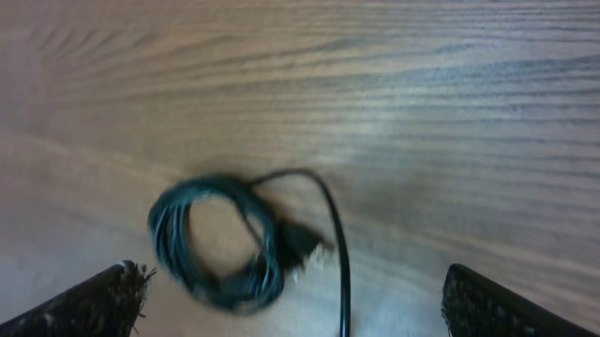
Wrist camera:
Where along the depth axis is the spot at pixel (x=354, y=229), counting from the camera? 22 cm
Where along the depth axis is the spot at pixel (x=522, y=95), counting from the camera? 18 cm
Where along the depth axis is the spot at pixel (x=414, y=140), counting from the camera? 20 cm
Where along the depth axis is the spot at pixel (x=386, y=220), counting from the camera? 21 cm
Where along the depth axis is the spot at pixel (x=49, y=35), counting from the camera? 33 cm
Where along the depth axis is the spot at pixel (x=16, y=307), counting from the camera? 39 cm
